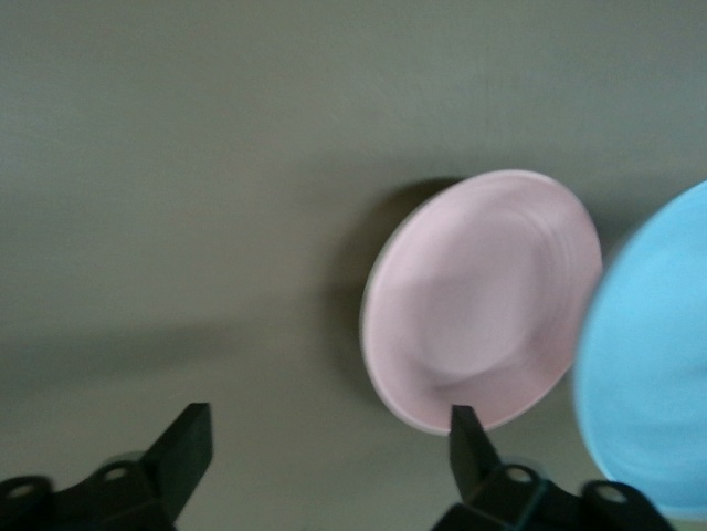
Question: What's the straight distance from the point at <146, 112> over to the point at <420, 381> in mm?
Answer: 258 mm

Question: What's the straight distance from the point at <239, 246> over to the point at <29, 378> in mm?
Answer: 153 mm

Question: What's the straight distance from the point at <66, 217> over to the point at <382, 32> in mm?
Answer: 224 mm

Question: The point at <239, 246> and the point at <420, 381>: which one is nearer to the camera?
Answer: the point at <239, 246>

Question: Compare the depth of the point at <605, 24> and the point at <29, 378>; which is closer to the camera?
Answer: the point at <29, 378>

